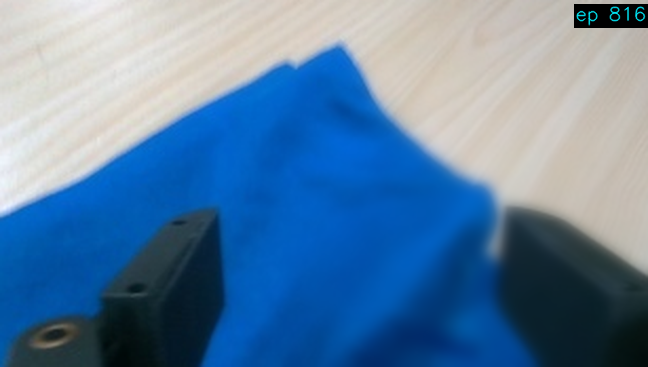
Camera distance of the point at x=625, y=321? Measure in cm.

6.5

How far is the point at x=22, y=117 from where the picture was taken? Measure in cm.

19.7

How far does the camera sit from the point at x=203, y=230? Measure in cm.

8.7

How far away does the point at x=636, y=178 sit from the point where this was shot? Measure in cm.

19.8

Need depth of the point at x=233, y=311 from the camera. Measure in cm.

13.5

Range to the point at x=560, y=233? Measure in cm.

8.5

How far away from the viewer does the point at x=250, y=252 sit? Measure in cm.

14.6

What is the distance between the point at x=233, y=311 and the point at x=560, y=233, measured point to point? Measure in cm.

9.2

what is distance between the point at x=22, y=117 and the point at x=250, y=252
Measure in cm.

12.8

